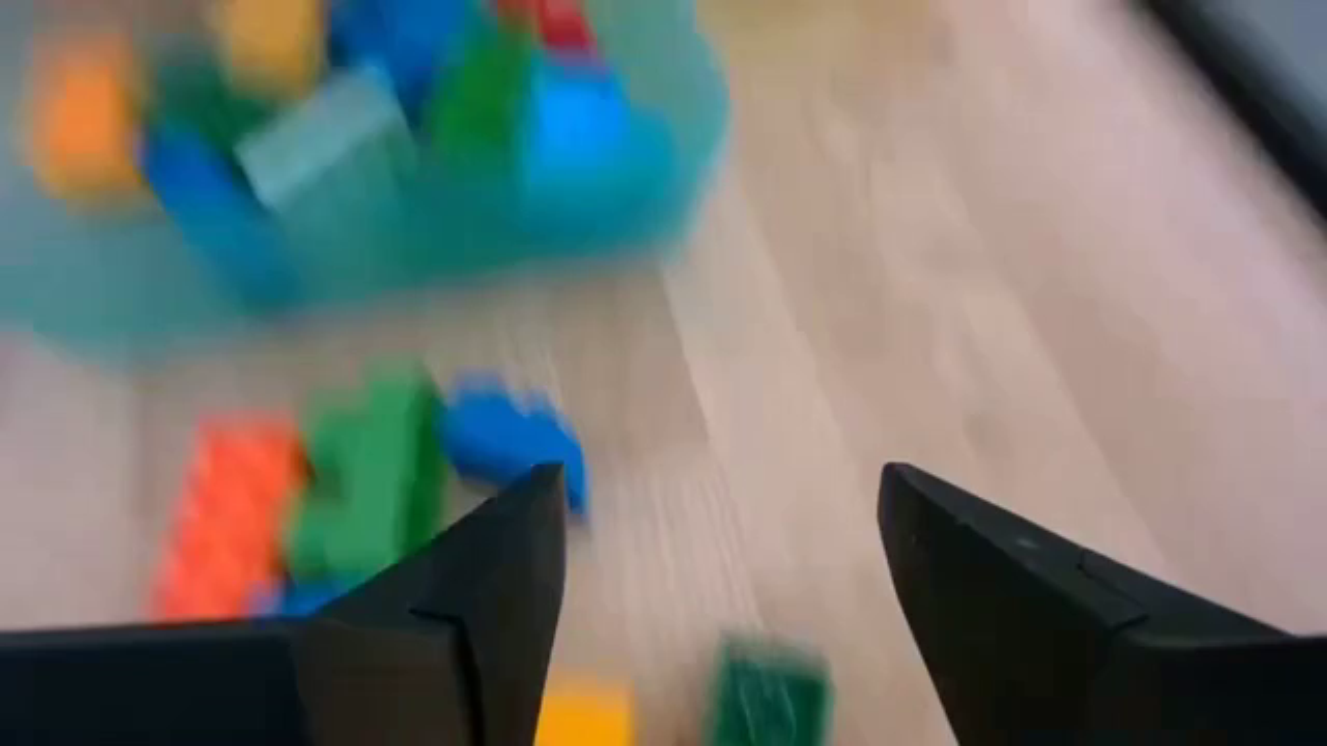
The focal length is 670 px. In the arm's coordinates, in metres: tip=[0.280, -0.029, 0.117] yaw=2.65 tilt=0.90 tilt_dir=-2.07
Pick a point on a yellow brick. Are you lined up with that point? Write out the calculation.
Yellow brick: pixel (587, 707)
Spot straight below the gripper: (696, 629)
Offset right in the image ≈ -0.029 m
Offset up in the image ≈ -0.025 m
Image right, in the arm's axes = (cos(yaw), sin(yaw)) = (cos(2.65), sin(2.65)) = (-0.882, 0.472)
Image up, in the arm's axes = (-sin(yaw), cos(yaw)) = (-0.472, -0.882)
Move = offset right × image right + offset up × image up = -0.029 × (-0.882, 0.472) + (-0.025) × (-0.472, -0.882) = (0.037, 0.008) m
New position = tip + move = (0.280, -0.029) + (0.037, 0.008) = (0.317, -0.021) m
Distance to move = √(0.037² + 0.008²) = 0.038 m
Lined up (within 0.02 m)? 0.038 ≥ 0.02, so no
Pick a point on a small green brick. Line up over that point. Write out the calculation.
Small green brick: pixel (772, 691)
Spot straight below the gripper: (696, 629)
Offset right in the image ≈ 0.019 m
Offset up in the image ≈ -0.019 m
Image right, in the arm's axes = (cos(yaw), sin(yaw)) = (cos(2.65), sin(2.65)) = (-0.882, 0.472)
Image up, in the arm's axes = (-sin(yaw), cos(yaw)) = (-0.472, -0.882)
Move = offset right × image right + offset up × image up = 0.019 × (-0.882, 0.472) + (-0.019) × (-0.472, -0.882) = (-0.008, 0.026) m
New position = tip + move = (0.280, -0.029) + (-0.008, 0.026) = (0.272, -0.003) m
Distance to move = √((-0.008)² + 0.026²) = 0.027 m
Lined up already (within 0.02 m)? 0.027 ≥ 0.02, so no
